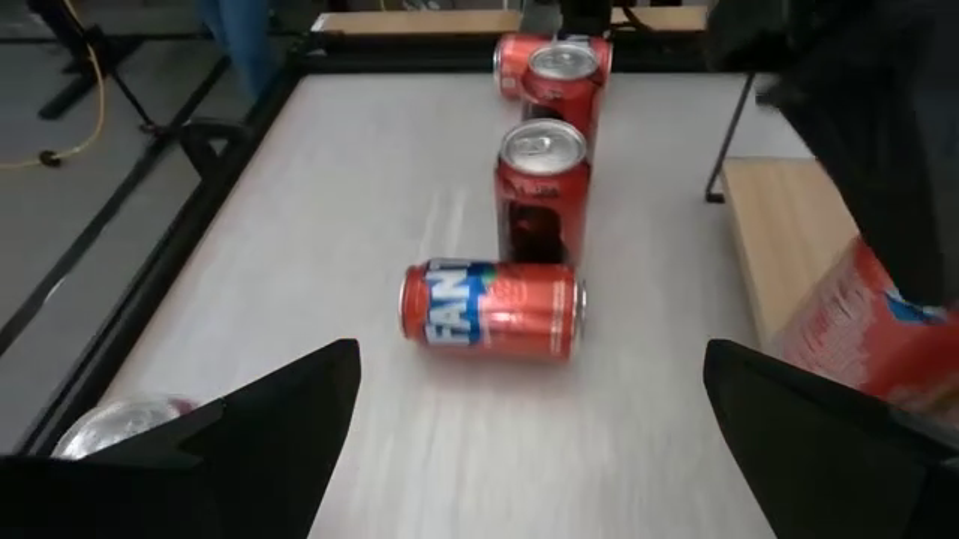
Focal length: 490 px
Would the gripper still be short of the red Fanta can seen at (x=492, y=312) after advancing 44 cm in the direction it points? no
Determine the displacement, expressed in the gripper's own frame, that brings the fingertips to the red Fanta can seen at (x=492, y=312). 0.5 cm left, then 7.4 cm down, then 18.7 cm forward
